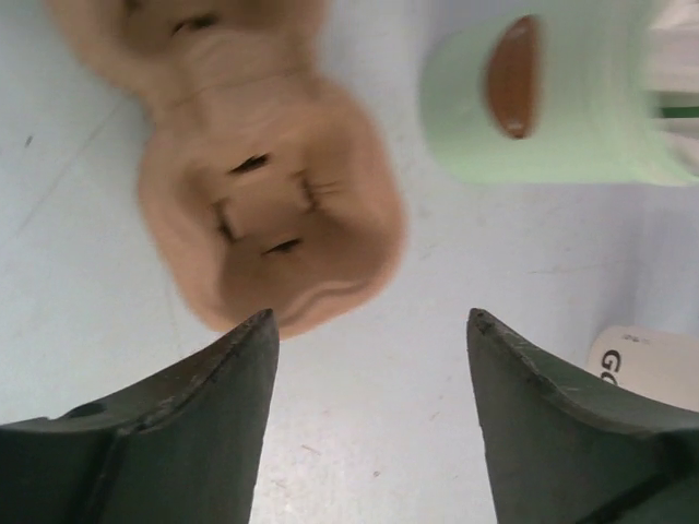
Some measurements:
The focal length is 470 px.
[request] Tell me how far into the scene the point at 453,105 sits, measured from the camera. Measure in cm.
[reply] 27.1 cm.
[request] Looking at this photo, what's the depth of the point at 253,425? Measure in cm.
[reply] It's roughly 12.2 cm from the lens.
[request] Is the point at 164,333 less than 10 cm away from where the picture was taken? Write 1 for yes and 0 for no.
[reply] 0
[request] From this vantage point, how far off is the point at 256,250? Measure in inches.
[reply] The depth is 9.2 in.
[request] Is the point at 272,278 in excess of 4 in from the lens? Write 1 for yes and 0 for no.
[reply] 1
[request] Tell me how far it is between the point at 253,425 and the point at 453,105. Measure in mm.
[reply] 218 mm
